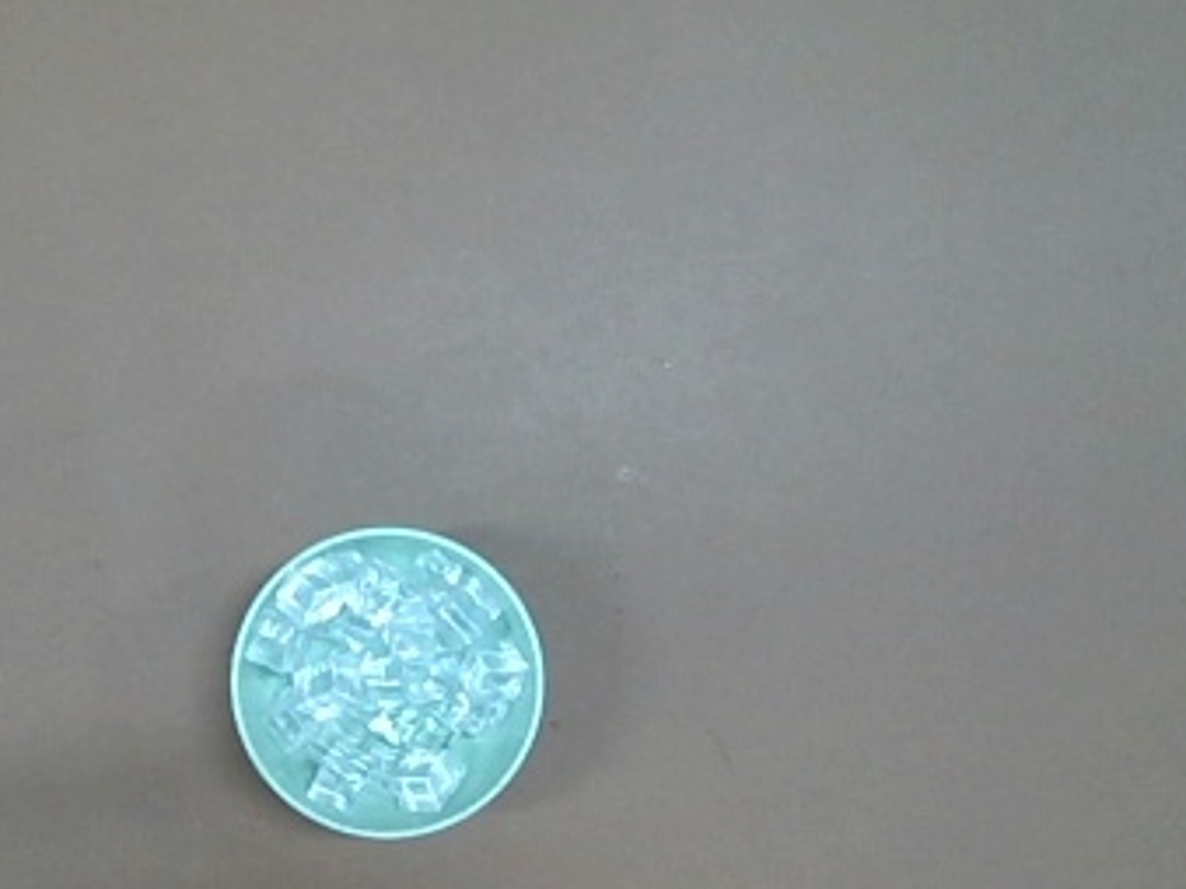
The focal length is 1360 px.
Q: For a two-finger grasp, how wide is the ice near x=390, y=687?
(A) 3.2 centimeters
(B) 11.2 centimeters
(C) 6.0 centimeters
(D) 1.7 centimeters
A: (B)
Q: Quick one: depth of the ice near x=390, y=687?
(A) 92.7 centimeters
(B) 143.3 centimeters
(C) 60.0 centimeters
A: (C)
